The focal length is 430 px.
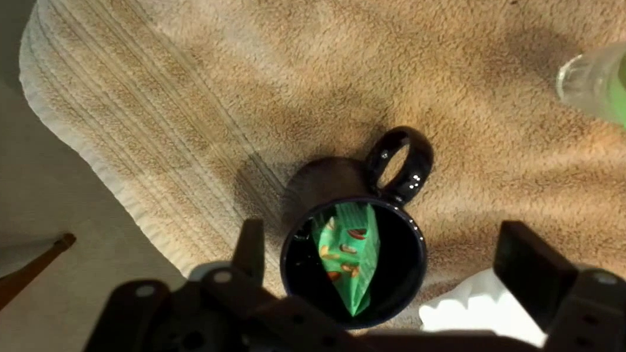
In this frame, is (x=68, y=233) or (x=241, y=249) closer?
(x=241, y=249)

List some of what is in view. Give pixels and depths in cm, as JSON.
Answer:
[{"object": "green packet", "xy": [349, 258], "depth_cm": 26.6}]

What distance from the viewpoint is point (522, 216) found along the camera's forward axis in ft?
1.11

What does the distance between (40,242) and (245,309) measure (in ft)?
4.22

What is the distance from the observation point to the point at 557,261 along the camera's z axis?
128 millimetres

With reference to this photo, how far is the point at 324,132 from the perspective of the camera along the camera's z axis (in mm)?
312

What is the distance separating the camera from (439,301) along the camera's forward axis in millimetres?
293

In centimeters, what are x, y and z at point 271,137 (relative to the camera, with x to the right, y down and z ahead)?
(-3.0, -2.8, 31.1)

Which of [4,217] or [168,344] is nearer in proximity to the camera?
[168,344]

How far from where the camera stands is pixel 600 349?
8.4cm

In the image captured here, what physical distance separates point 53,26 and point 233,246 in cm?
19.9

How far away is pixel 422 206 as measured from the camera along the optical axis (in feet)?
1.08

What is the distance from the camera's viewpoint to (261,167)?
32.2 cm

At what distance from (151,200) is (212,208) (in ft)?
0.15

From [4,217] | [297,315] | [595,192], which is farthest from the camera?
[4,217]

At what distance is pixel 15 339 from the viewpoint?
125.0 centimetres

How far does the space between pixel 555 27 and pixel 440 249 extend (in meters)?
0.17

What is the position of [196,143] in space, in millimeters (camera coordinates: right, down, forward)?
(-84, -23, 309)
